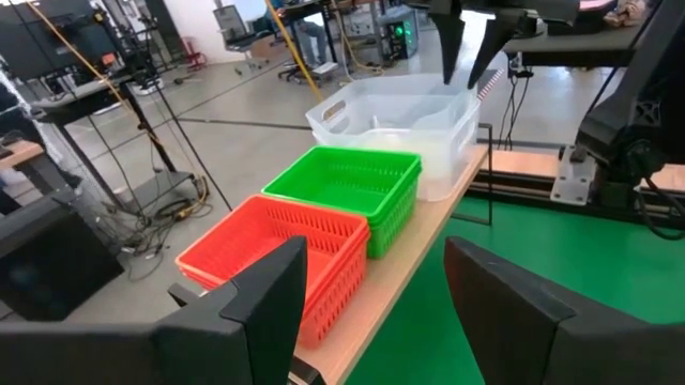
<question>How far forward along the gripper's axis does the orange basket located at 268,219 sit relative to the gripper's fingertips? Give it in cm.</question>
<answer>25.6</answer>
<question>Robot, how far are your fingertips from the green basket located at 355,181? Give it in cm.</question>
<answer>32.2</answer>
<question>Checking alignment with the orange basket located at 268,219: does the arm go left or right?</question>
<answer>left</answer>
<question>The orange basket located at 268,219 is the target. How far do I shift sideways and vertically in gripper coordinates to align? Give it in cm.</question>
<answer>left by 9.7, then down by 10.1</answer>
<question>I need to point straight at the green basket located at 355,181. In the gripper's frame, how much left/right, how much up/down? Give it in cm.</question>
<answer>right by 0.2, then down by 7.5</answer>
